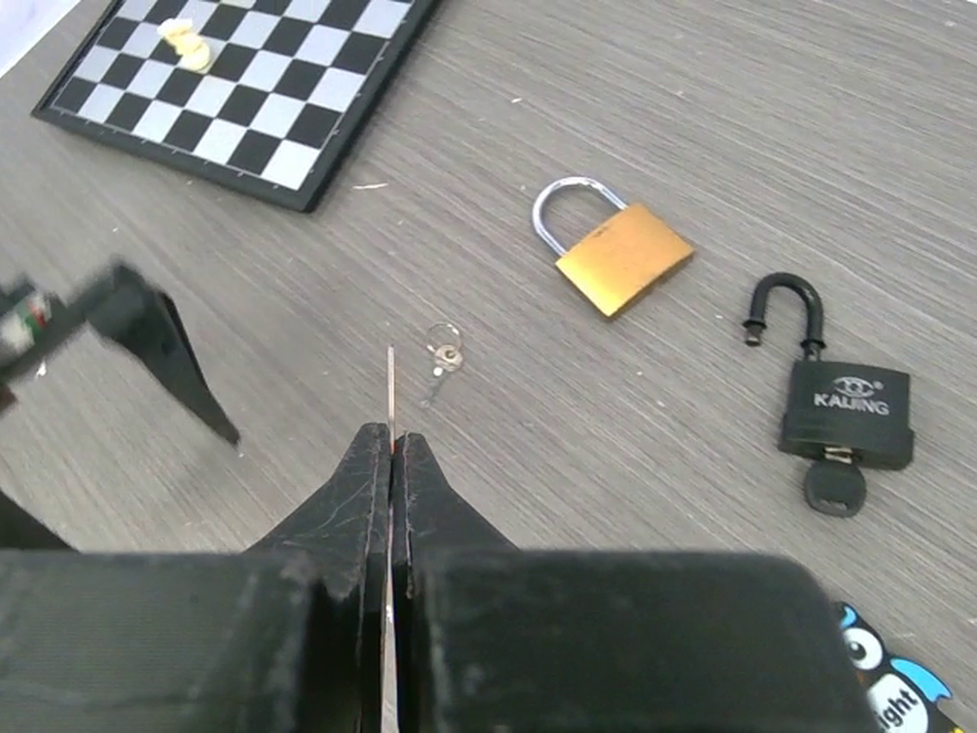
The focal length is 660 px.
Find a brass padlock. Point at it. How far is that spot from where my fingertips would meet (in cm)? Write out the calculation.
Where the fingertips would meet: pixel (393, 443), depth ≈ 14.9 cm
Brass padlock: pixel (634, 251), depth ≈ 40.1 cm
Ahead = object depth − fingertip depth = 40.1 − 14.9 = 25.2 cm
Right of the fingertips ≈ 14.1 cm
Down from the fingertips ≈ -8.8 cm
Total distance = √(ahead² + right² + down²) = √(25.2² + 14.1² + (-8.8)²) = 30.2 cm
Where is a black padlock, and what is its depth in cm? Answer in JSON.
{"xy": [846, 423], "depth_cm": 33.0}
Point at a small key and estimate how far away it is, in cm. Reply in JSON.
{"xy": [444, 355], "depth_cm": 42.8}
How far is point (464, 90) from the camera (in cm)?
49.8
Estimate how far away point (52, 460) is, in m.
0.483
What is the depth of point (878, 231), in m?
0.383
